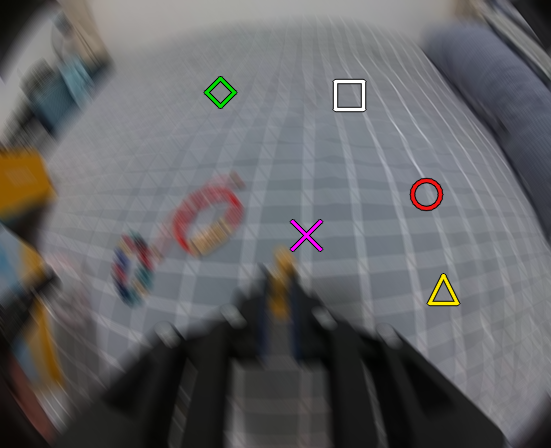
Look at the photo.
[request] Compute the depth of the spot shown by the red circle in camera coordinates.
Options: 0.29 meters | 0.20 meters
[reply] 0.20 meters
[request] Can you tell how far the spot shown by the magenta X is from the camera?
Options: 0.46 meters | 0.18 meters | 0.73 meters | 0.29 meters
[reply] 0.18 meters
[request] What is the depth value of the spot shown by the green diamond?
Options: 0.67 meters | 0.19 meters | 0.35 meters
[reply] 0.35 meters
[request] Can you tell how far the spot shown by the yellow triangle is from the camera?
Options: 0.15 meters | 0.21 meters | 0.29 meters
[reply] 0.15 meters
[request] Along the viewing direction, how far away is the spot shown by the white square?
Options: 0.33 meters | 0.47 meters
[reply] 0.33 meters
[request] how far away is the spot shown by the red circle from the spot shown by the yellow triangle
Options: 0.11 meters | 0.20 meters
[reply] 0.11 meters
